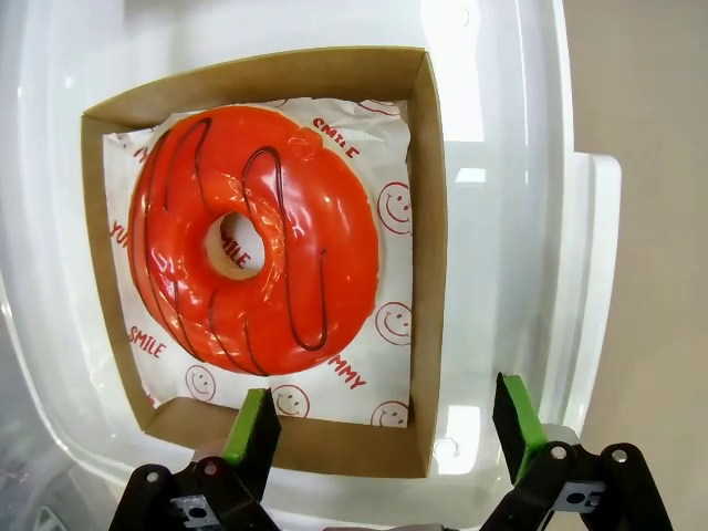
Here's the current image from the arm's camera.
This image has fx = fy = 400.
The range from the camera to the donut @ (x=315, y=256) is 11.2 cm.
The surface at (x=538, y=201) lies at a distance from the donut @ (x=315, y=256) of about 7.7 cm.
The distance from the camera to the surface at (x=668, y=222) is 12.4 cm.
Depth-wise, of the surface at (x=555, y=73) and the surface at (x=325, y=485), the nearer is the surface at (x=555, y=73).
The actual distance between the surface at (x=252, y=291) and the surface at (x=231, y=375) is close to 6.4 cm.
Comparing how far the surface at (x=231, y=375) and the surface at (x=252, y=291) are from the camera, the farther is the surface at (x=231, y=375).
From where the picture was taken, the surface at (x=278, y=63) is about 10.6 cm away.
